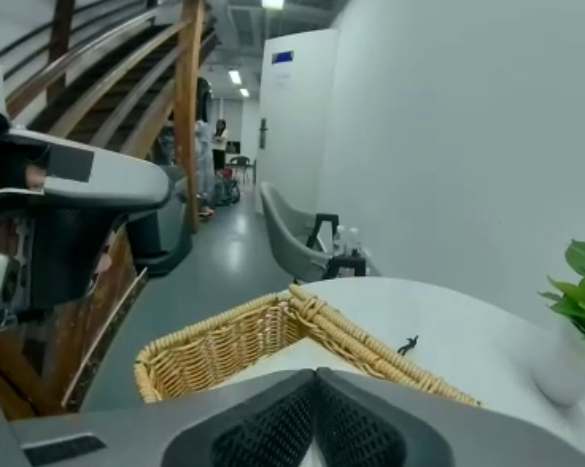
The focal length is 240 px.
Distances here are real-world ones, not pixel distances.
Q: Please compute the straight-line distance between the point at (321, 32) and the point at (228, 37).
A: Just about 77.3 inches.
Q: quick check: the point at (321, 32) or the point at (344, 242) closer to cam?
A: The point at (344, 242) is closer to the camera.
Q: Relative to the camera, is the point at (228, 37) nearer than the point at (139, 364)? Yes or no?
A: no
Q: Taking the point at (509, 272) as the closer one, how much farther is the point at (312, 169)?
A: Close to 79.5 inches.
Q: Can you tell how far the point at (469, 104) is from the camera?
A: About 21.6 inches from the camera.
